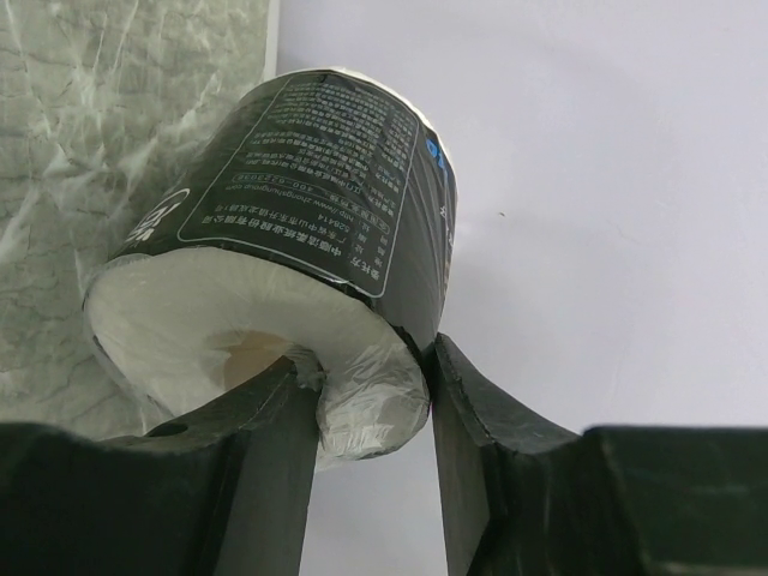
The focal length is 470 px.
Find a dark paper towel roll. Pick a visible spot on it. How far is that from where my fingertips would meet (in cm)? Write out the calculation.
Where the fingertips would meet: at (376, 344), depth: about 14.9 cm
Dark paper towel roll: at (318, 197), depth: about 11.6 cm
Ahead = object depth - fingertip depth = 11.6 - 14.9 = -3.3 cm
Right of the fingertips: about -1.3 cm
Down from the fingertips: about -4.0 cm
Distance = sqrt(ahead^2 + right^2 + down^2) = sqrt((-3.3)^2 + (-1.3)^2 + (-4.0)^2) = 5.3 cm
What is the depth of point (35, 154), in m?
0.14
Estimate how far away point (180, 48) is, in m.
0.18
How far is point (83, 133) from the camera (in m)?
0.15
